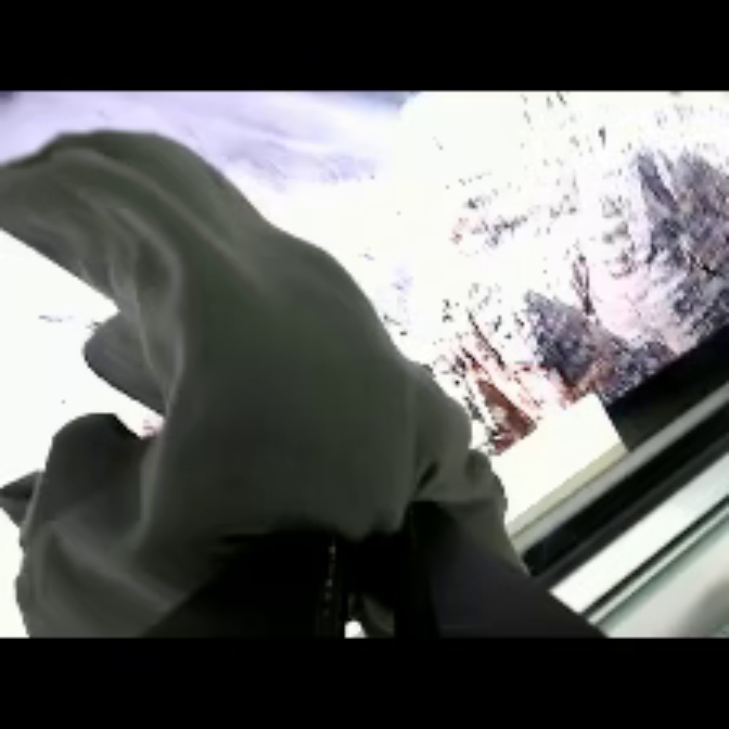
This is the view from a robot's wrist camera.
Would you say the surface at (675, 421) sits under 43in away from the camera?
Yep
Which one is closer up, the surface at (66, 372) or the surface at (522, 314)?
The surface at (66, 372)
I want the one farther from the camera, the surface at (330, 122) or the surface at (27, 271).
The surface at (330, 122)
